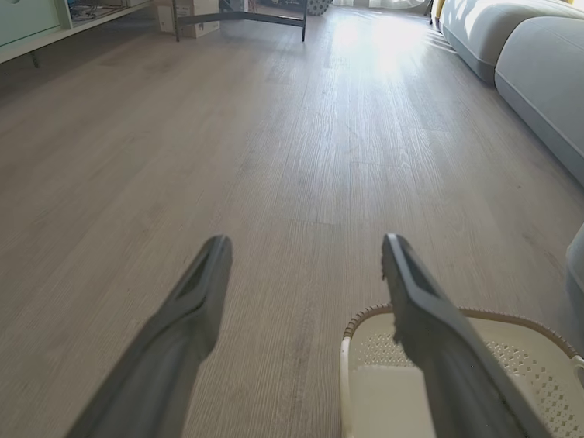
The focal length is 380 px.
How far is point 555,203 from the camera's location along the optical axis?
3.242 feet

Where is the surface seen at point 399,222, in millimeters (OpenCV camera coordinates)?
(257, 9, 895)

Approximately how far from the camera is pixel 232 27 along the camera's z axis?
2.45 metres

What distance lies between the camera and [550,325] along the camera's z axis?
0.67 meters

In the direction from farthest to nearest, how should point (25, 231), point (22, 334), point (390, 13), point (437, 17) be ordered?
point (390, 13), point (437, 17), point (25, 231), point (22, 334)

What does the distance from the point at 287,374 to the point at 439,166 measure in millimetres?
803

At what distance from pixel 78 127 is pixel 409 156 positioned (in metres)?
1.05

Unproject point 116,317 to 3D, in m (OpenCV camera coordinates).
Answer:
(-0.298, 0.167, 0.668)

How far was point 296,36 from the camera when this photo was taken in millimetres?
2359

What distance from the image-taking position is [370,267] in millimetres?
774

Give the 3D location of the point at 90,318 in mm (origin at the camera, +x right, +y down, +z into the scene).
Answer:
(-341, 168, 665)

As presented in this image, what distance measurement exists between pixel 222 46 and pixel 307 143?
1.20 m

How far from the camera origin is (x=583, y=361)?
1.422 feet

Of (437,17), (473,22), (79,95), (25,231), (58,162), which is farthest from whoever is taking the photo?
(437,17)

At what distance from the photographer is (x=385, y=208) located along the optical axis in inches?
37.04

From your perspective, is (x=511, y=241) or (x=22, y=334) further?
(x=511, y=241)

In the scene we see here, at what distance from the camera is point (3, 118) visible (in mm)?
1250

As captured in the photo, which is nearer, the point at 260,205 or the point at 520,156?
the point at 260,205

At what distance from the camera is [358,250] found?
0.82m

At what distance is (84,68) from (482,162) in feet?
5.47

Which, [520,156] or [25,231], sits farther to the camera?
[520,156]

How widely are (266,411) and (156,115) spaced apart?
108.3 centimetres

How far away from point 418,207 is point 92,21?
159.2 cm
